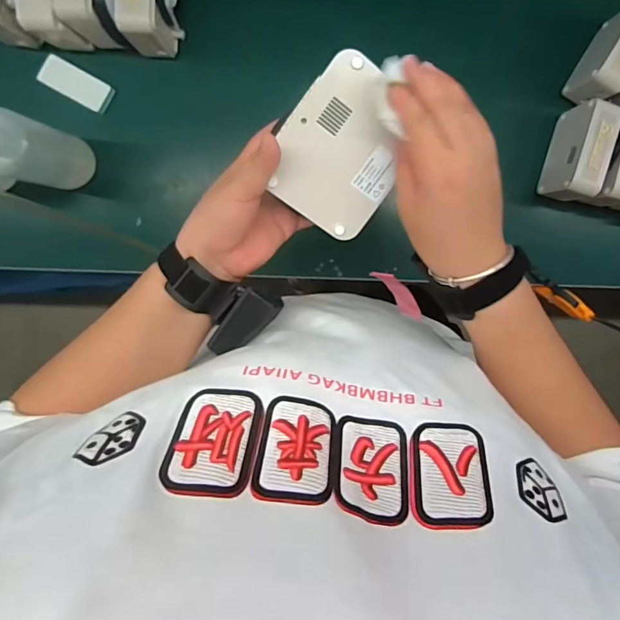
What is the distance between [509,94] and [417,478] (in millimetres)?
593

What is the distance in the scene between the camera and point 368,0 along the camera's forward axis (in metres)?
0.603

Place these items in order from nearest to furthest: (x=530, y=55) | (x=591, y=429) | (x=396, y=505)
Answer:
(x=396, y=505)
(x=591, y=429)
(x=530, y=55)

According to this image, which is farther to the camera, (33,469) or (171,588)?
(33,469)

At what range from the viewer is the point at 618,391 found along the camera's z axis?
4.991 feet

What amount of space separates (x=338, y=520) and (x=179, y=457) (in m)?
0.082

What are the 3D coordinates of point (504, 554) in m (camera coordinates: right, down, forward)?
(0.092, 0.111, 0.208)

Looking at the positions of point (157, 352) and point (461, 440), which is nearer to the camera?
point (461, 440)

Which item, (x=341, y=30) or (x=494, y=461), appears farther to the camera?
(x=341, y=30)

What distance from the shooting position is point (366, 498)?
23.1 centimetres

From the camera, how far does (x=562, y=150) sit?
550 mm

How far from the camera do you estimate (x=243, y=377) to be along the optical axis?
26.7 cm

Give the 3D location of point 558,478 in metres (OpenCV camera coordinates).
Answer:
(0.144, 0.095, 0.248)

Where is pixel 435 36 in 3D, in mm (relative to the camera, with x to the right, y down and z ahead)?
(195, -424, 606)

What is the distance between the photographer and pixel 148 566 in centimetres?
19.8

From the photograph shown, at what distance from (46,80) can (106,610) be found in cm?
64.4

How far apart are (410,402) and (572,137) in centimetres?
49.2

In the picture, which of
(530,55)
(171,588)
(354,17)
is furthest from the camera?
(354,17)

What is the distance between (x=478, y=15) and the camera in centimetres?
57.2

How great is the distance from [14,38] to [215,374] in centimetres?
58.5

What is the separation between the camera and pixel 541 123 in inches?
22.93

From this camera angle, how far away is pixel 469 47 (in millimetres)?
595

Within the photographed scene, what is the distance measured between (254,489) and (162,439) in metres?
0.053
